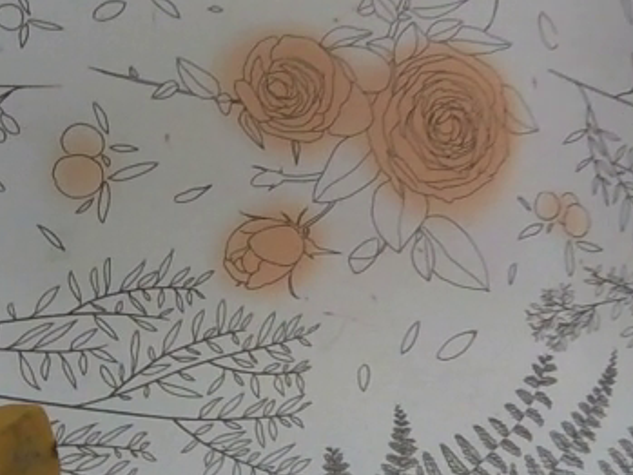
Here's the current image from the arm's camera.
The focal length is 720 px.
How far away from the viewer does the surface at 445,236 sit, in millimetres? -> Maybe 185 millimetres.
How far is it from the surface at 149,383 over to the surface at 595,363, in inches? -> About 4.8 inches, straight-line.
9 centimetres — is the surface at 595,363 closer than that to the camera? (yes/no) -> No
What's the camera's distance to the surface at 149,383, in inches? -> Maybe 6.5 inches.
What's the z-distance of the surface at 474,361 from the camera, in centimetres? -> 18.8 centimetres.
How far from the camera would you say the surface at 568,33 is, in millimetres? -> That's 196 millimetres.
